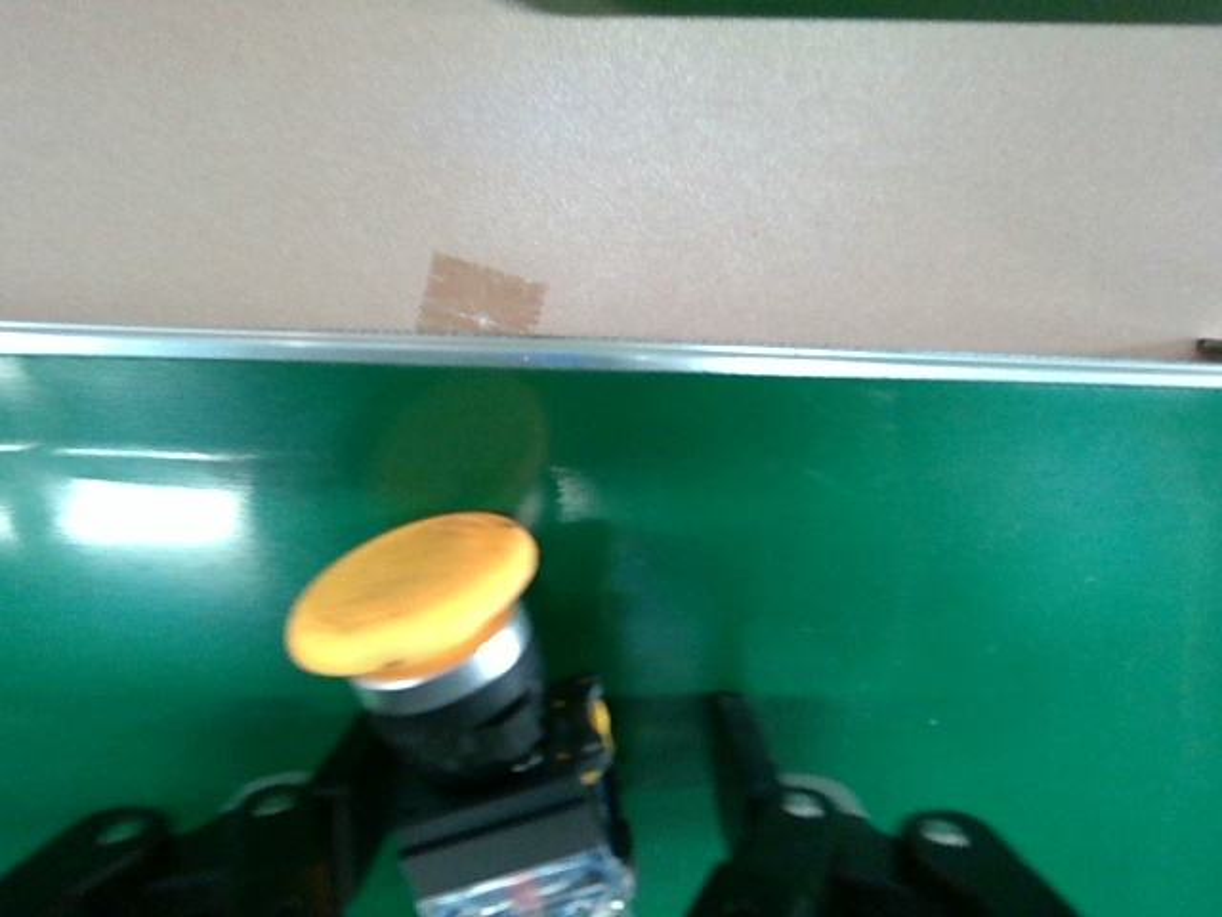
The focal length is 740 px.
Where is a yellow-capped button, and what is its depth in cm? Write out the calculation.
Position in the image: (409, 602)
Edge pixels: (295, 661), (534, 542)
Size in the image = sqrt((534 - 295)**2 + (661 - 542)**2) = 267 px
Physical size ~ 4.2 cm
Distance = focal length * physical size / size in the image = 740 * 4.2 / 267 = 11.6 cm
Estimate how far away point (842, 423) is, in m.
0.126
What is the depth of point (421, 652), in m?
0.111
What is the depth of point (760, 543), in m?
0.135
